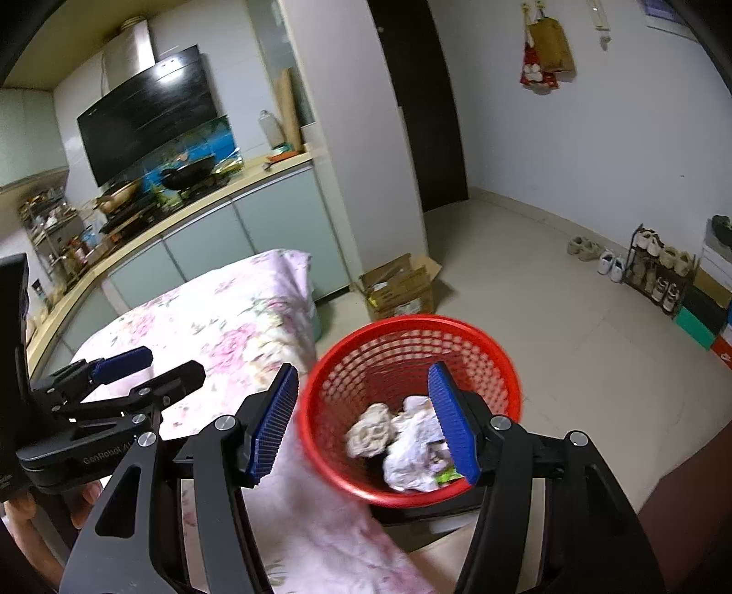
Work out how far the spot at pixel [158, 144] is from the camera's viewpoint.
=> About 106.3 cm from the camera.
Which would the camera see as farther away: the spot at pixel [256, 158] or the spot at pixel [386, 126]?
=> It's the spot at pixel [256, 158].
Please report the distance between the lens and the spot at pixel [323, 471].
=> The camera is 19.6 cm from the spot at pixel [323, 471].
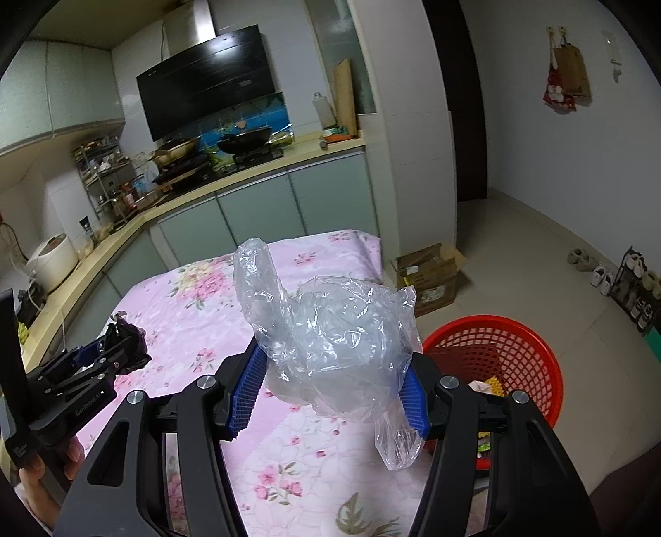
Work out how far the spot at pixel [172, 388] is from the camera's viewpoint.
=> About 29.7 cm from the camera.
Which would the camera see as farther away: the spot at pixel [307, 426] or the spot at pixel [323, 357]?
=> It's the spot at pixel [307, 426].
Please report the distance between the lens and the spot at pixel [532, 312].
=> The camera is 95.7 cm from the spot at pixel [532, 312].
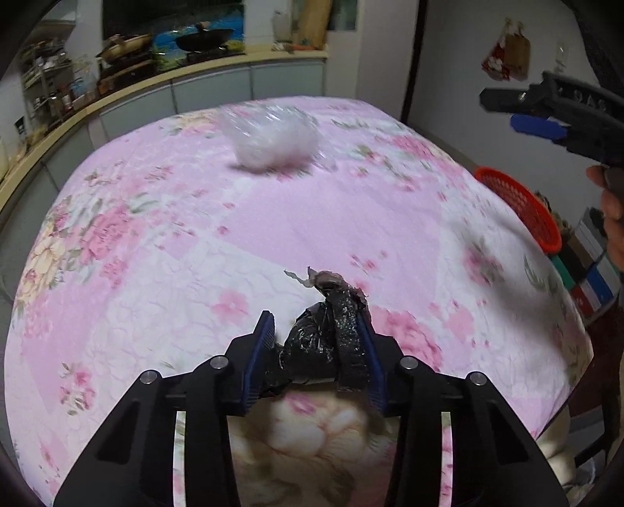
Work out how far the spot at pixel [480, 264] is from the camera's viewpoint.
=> About 17.3 cm from the camera.
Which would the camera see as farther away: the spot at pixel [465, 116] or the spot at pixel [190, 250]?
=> It's the spot at pixel [465, 116].
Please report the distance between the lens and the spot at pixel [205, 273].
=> The camera is 16.1 cm from the spot at pixel [205, 273].
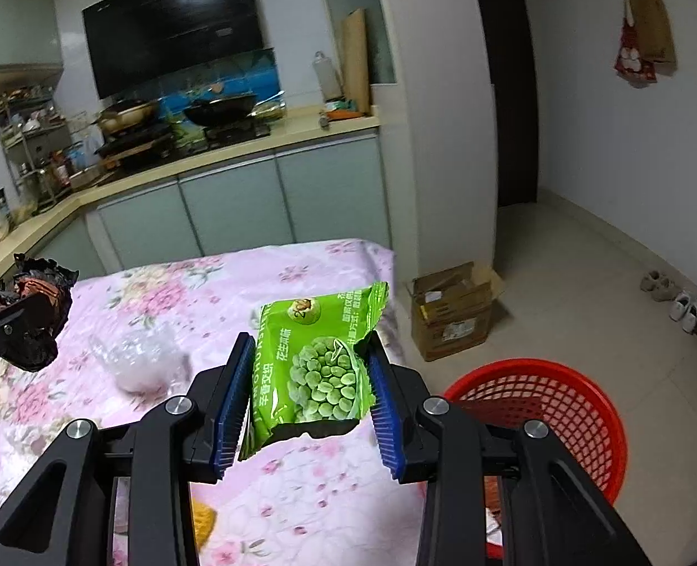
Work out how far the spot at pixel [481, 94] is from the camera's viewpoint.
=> About 88.2 cm from the camera.
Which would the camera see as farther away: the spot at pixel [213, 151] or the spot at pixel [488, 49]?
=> It's the spot at pixel [488, 49].
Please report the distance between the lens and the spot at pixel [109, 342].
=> The camera is 39.7 cm from the spot at pixel [109, 342].
